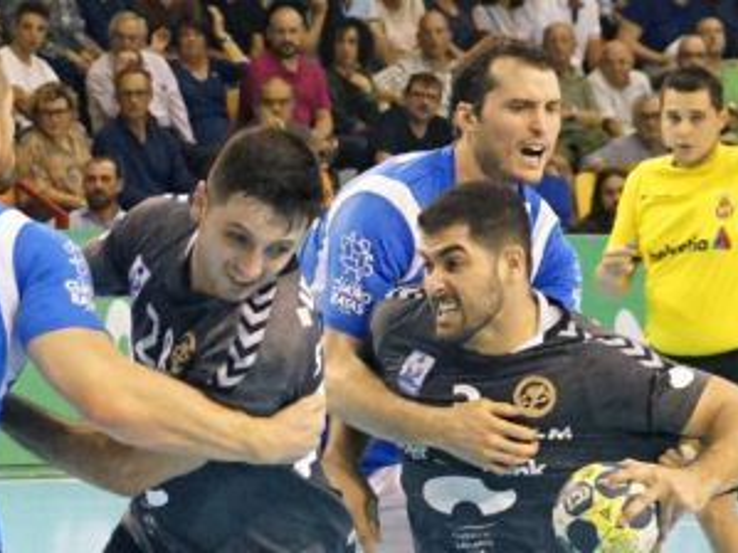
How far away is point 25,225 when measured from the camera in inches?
179

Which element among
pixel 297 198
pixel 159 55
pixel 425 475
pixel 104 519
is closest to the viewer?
pixel 297 198

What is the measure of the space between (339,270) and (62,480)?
26.6 ft

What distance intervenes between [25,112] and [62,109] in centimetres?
52

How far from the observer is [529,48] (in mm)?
7337

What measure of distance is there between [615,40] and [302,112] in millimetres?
3085

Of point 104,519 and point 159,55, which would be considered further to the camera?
point 159,55

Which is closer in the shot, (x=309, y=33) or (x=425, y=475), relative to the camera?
(x=425, y=475)

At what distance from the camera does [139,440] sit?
4571 millimetres

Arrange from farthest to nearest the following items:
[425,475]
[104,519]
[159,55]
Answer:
1. [159,55]
2. [104,519]
3. [425,475]

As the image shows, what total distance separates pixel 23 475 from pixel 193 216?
30.0ft

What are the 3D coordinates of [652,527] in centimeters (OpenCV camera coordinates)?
(57, 50, 562)

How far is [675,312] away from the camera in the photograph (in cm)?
1025

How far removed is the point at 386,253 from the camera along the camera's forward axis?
684 centimetres

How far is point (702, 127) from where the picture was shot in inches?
406

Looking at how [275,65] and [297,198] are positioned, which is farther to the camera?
[275,65]

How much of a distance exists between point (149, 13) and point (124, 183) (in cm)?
221

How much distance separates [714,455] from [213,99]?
12992mm

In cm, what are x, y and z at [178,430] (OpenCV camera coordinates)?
(-31, 25, 461)

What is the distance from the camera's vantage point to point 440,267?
6.05 m

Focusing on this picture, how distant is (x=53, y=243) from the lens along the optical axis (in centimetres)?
452

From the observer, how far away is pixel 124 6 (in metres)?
19.0

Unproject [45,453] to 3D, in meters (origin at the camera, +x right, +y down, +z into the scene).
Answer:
(-0.57, 0.31, 4.96)
